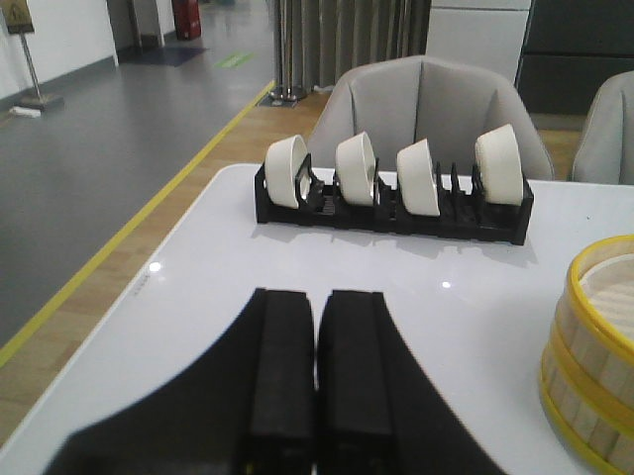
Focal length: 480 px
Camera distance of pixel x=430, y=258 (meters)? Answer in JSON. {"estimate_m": 0.681}
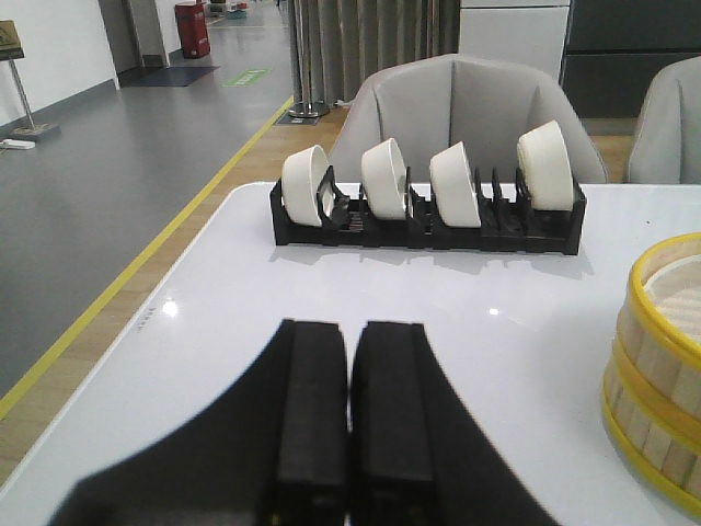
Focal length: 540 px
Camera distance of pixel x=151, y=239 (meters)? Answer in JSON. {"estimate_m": 2.504}
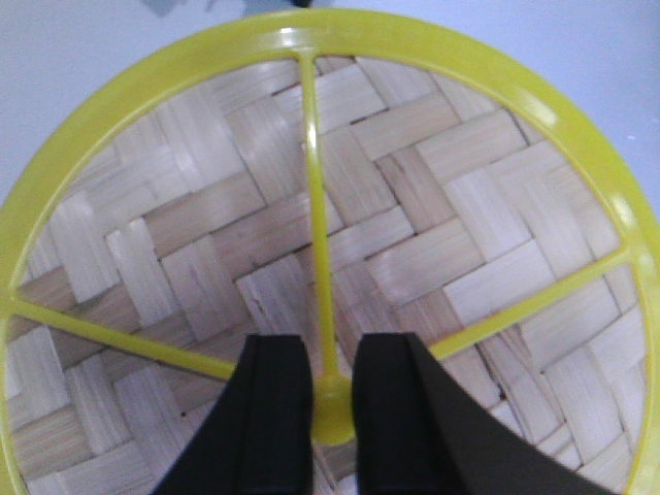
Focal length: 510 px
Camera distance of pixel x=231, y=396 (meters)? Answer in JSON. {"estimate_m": 0.087}
